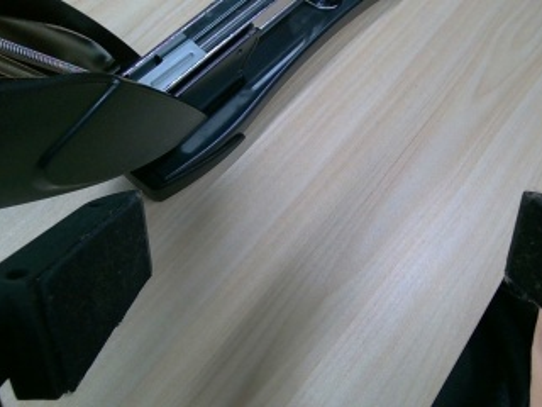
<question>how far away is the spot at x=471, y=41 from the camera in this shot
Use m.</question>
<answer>0.213 m</answer>
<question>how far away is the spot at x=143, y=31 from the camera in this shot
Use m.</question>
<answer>0.193 m</answer>
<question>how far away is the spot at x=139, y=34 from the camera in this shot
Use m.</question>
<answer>0.192 m</answer>
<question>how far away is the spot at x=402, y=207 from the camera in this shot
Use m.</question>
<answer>0.180 m</answer>
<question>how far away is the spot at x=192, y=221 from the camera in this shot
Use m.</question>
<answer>0.169 m</answer>
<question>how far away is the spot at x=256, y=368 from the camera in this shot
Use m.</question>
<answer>0.154 m</answer>
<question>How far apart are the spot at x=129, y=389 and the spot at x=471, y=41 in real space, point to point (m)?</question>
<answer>0.255 m</answer>
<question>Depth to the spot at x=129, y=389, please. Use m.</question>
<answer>0.148 m</answer>
